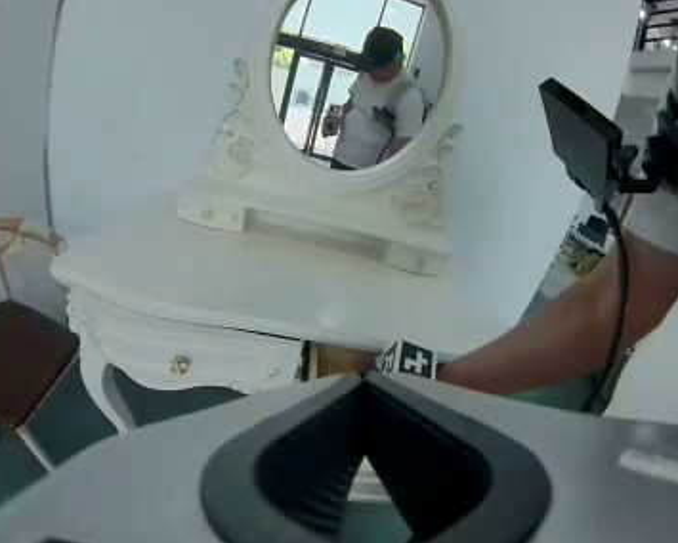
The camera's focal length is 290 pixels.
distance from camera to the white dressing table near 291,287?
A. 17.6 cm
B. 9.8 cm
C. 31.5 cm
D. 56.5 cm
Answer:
D
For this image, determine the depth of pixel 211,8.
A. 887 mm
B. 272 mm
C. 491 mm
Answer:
C
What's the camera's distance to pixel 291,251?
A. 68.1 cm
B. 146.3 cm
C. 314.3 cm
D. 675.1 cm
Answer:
A
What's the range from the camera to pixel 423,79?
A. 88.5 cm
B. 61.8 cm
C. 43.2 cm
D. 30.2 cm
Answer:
B
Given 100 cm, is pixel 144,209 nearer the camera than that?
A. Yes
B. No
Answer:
A
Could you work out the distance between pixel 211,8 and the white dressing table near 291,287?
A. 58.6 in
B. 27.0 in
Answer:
B
